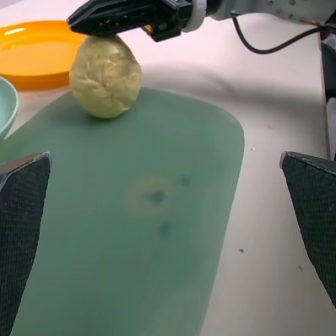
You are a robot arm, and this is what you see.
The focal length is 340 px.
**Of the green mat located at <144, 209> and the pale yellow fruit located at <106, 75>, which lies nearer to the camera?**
green mat

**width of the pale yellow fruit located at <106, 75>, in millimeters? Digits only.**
70

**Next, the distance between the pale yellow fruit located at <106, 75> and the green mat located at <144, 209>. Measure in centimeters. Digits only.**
13.2

